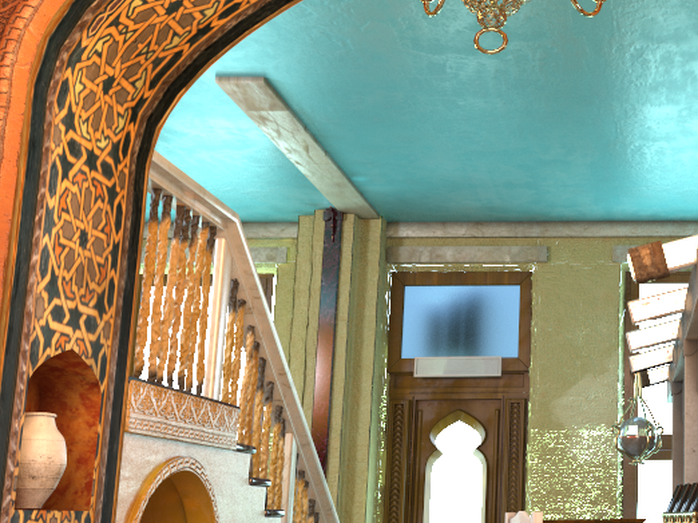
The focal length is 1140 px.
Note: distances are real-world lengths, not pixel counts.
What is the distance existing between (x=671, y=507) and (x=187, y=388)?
2785mm

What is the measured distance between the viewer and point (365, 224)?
1243 centimetres

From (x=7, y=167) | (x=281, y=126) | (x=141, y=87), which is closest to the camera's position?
(x=7, y=167)

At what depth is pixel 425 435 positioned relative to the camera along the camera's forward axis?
12358 mm

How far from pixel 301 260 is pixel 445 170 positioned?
7.81 feet

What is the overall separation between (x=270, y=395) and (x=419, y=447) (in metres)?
4.45

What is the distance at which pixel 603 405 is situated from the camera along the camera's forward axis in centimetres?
1174

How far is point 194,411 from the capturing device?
21.6ft

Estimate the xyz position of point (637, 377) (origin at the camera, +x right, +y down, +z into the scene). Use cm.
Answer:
(223, 92, 878)

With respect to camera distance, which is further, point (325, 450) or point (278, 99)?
point (325, 450)

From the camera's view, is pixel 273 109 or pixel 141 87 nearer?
pixel 141 87

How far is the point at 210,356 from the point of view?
7150 millimetres

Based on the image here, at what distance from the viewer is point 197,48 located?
233 inches

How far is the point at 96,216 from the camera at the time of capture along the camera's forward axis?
18.1 feet

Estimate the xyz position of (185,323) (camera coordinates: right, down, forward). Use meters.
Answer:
(-0.84, 0.34, 6.81)

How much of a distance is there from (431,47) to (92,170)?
10.2ft

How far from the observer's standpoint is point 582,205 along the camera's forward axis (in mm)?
11537

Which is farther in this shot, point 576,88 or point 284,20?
point 576,88

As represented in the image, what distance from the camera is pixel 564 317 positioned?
12036 mm

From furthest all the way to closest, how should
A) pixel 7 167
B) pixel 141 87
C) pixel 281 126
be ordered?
pixel 281 126, pixel 141 87, pixel 7 167

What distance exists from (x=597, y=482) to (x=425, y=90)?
4.96 m

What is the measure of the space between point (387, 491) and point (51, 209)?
767 cm

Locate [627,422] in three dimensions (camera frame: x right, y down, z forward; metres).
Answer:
(2.13, 1.25, 8.65)
